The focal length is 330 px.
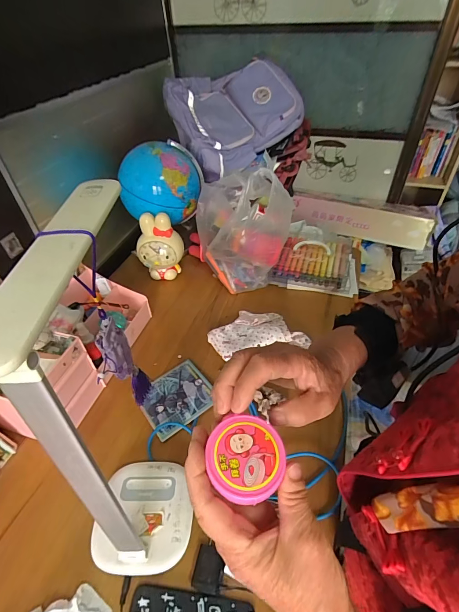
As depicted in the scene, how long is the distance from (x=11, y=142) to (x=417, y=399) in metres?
0.790

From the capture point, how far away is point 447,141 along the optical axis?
1.615 meters

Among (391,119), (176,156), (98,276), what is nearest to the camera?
(98,276)

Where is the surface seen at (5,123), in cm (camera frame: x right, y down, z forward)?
(-41.5, -33.8, 60.7)

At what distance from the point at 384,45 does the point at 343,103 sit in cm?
19.1

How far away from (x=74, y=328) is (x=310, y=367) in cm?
54.2

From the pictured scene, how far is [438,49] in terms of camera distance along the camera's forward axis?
959 mm

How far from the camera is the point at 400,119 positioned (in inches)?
44.32

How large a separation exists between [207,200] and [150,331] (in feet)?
1.200

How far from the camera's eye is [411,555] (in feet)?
0.704

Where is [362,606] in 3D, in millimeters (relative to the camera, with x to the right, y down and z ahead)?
(133, 302, 331)

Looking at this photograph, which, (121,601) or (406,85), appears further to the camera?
(406,85)

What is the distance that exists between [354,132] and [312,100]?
18.8 cm

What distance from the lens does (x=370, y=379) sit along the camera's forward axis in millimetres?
359

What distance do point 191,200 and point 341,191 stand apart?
2.352ft

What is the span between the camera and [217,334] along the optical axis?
2.513 ft

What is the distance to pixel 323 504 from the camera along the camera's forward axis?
52.2 centimetres

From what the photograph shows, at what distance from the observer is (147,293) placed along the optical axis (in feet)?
3.144

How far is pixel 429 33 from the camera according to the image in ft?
3.060

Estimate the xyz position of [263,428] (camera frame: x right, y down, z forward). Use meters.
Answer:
(0.027, 0.099, 0.267)

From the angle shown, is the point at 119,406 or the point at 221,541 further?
the point at 119,406

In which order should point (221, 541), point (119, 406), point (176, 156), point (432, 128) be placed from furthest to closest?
point (432, 128) > point (176, 156) > point (119, 406) > point (221, 541)

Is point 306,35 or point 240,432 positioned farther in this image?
point 306,35
